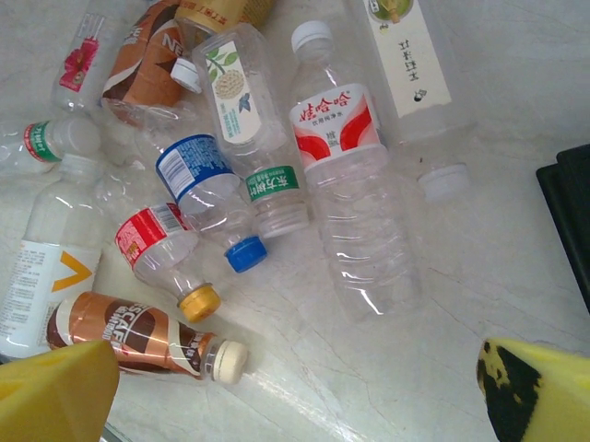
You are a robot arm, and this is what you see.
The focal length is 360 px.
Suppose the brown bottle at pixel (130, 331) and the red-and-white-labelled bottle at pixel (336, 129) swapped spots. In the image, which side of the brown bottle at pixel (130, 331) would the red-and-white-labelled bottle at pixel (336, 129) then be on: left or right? Left
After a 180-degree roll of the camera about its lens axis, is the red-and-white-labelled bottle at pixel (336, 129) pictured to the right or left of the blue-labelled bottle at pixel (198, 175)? Left
